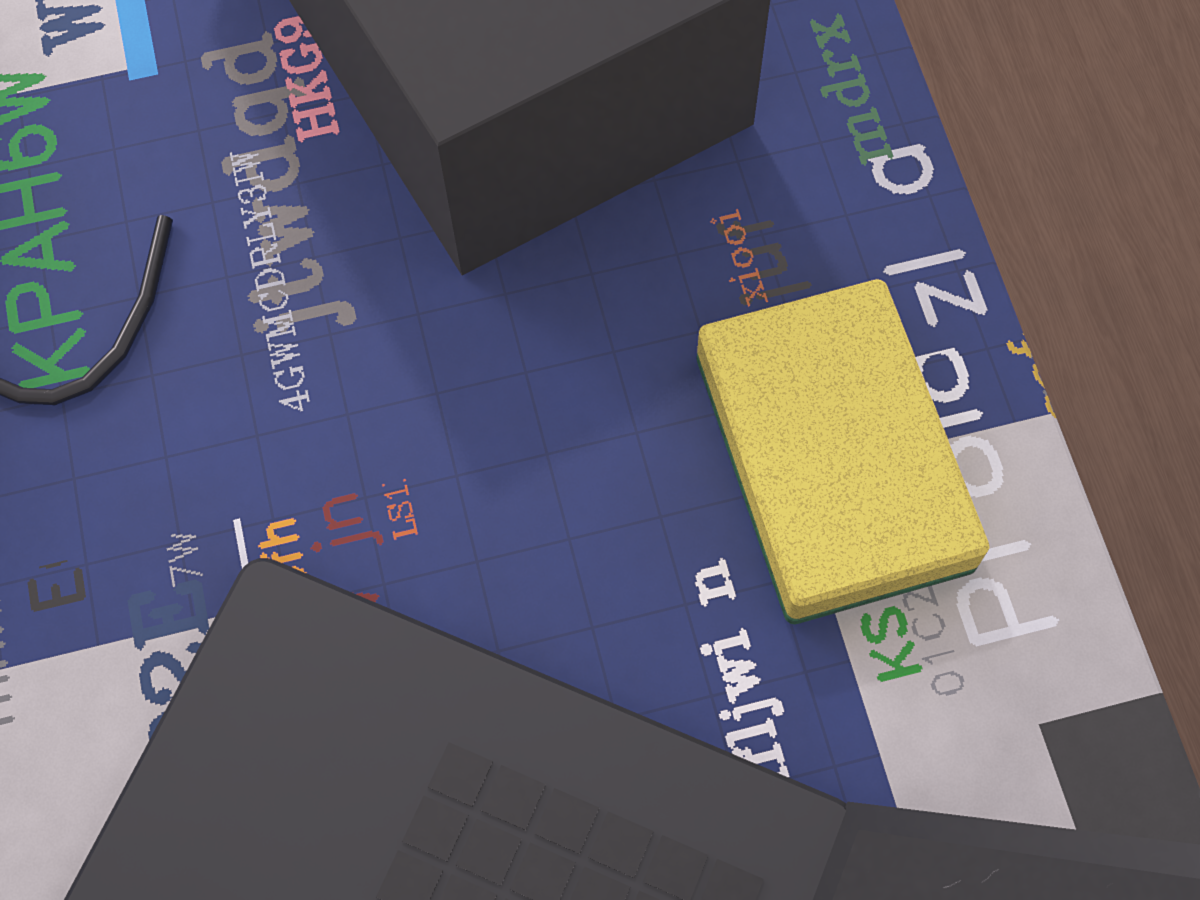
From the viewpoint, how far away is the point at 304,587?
573 mm

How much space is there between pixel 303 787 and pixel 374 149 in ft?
0.819

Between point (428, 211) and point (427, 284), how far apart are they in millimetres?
27

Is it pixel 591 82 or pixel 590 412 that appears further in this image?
pixel 590 412

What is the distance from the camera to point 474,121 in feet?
1.801

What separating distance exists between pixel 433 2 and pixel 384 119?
6.0cm

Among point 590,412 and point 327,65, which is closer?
point 590,412

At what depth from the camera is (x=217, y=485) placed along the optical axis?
60.0cm

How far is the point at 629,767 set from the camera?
1.800 feet

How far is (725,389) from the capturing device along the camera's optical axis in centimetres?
58.5

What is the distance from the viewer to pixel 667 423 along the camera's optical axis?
23.90 inches

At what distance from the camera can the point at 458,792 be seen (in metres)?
0.545

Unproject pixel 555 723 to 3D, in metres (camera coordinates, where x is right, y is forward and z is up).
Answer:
(-0.015, 0.554, -0.090)

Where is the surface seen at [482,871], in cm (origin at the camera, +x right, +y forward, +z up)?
(-3.8, 53.6, -13.5)

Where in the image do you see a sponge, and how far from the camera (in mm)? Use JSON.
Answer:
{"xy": [839, 451], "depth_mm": 576}

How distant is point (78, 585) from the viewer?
0.587 metres

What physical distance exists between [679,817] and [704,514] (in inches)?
4.31

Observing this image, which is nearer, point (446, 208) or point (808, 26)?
point (446, 208)
